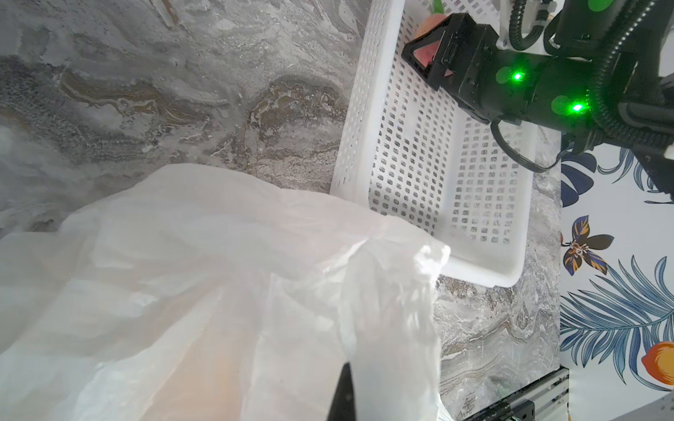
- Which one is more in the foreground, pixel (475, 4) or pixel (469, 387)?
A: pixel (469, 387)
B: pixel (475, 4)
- B
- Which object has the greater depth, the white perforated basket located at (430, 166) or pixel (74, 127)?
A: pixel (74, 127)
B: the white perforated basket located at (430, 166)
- B
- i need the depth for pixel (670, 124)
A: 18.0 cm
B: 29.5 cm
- A
